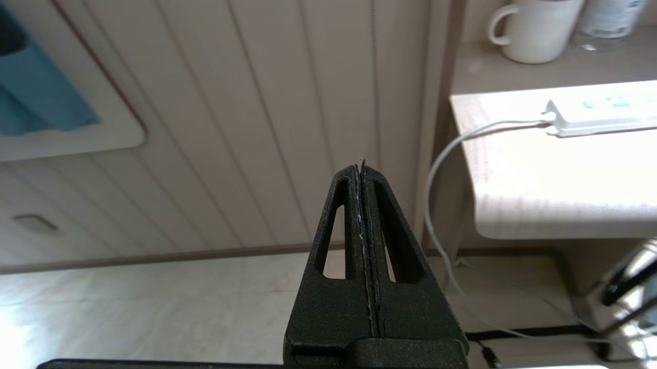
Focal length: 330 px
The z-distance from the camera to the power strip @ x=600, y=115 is 0.381m.
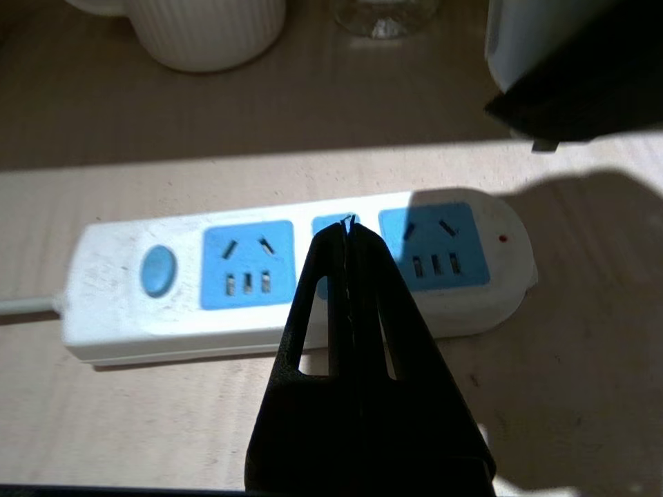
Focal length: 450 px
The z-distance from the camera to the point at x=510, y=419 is 0.166m.
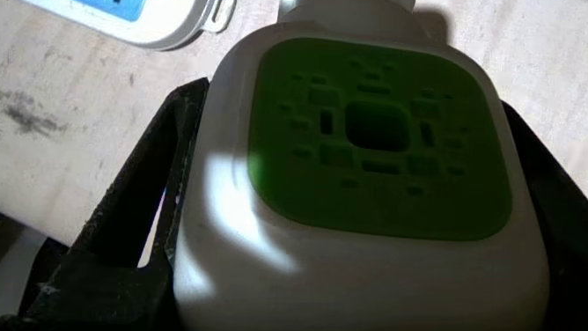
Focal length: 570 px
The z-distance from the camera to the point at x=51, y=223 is 0.262m.
